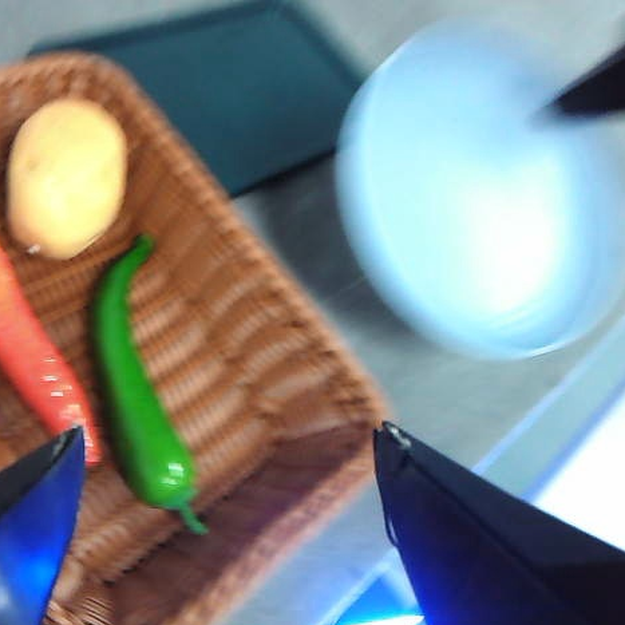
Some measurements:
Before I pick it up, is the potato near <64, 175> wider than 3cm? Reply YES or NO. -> YES.
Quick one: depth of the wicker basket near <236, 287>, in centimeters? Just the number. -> 34.3
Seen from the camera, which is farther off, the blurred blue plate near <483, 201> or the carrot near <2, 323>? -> blurred blue plate
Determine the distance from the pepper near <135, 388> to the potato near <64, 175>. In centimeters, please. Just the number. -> 11.4
